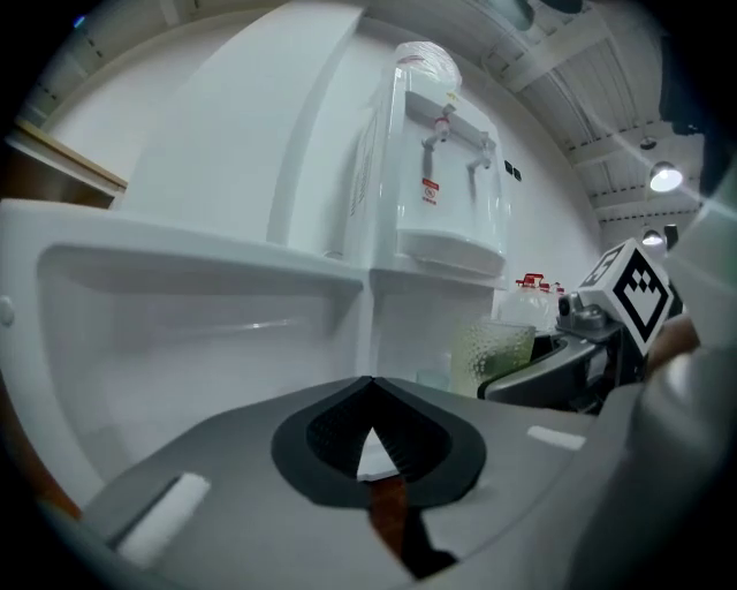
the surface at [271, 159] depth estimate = 31.9 centimetres
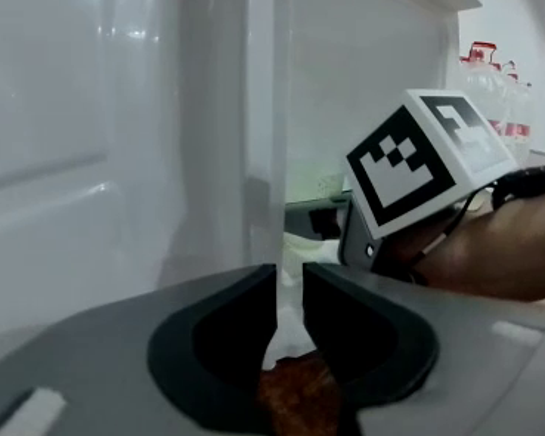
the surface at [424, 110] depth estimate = 9.7 centimetres
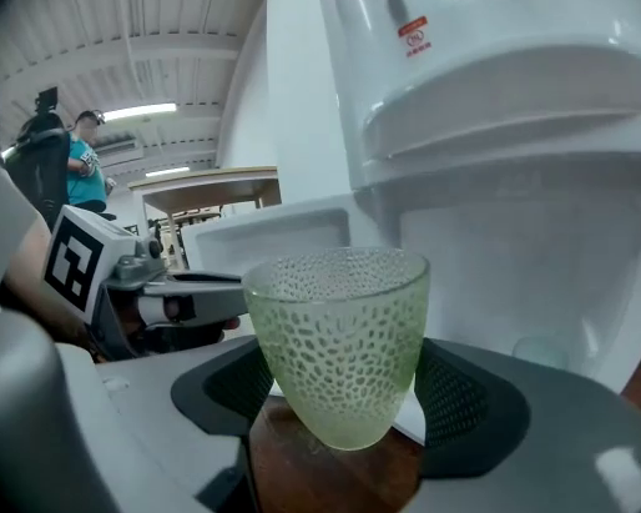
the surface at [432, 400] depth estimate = 6.0 centimetres
